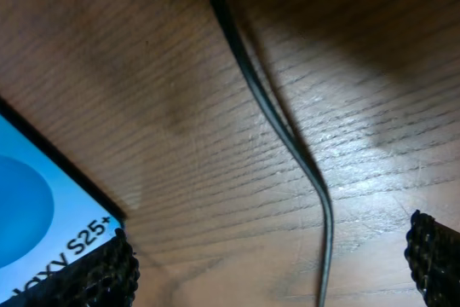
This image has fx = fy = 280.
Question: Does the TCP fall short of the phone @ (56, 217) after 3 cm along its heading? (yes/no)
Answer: yes

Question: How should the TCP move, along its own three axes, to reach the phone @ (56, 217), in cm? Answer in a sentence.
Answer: Go 11.3 cm to the left, 2.4 cm down and 5.0 cm forward.

